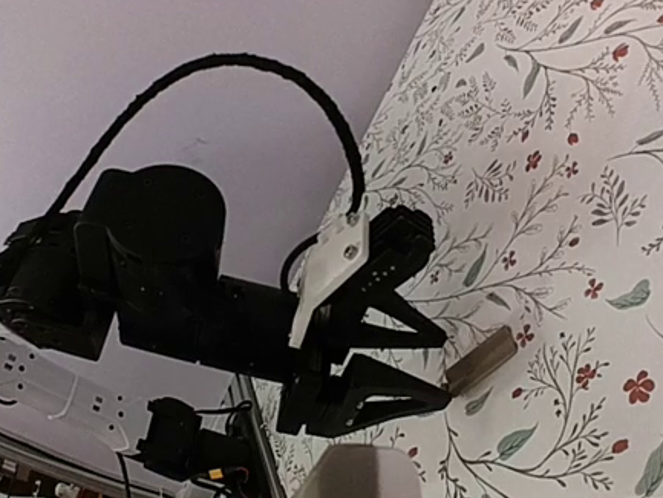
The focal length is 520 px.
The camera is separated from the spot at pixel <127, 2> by 26 in.
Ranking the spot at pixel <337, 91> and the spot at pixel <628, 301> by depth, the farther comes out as the spot at pixel <337, 91>.
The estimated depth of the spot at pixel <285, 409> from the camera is 11 in.
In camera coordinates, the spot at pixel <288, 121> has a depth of 30 in.
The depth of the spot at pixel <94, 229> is 9 in.
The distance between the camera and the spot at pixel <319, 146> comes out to 30 in.
